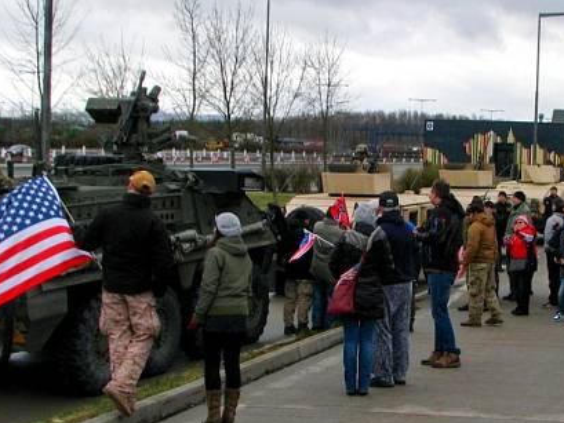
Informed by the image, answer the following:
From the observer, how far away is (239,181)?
12.6 m

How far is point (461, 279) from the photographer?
20.9 metres

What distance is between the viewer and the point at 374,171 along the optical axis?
20640 mm

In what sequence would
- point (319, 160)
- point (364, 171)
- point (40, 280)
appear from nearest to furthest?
point (40, 280) < point (364, 171) < point (319, 160)

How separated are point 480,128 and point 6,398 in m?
45.8

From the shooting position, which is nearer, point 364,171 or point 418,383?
point 418,383

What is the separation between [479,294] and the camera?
1401 cm

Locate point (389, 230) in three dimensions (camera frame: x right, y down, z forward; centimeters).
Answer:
(97, 17, 975)

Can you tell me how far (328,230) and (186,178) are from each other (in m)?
1.70

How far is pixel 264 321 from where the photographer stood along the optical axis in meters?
13.0

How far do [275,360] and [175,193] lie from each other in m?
2.16

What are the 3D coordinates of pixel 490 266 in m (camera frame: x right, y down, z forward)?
(2.72, 0.72, 13.96)

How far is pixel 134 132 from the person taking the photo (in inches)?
536

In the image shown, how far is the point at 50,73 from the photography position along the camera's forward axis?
16.4m

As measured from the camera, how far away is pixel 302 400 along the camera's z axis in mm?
9477

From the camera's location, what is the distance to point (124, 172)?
12.3 meters

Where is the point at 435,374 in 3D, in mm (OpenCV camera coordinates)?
(1528, 1629, 10701)

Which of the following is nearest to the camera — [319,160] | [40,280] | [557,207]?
[40,280]

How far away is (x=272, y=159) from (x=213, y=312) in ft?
65.3

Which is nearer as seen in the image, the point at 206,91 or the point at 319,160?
the point at 206,91

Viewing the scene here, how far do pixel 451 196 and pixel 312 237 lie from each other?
1794 mm

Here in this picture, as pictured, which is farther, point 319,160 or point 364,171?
point 319,160

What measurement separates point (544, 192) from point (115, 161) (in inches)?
680
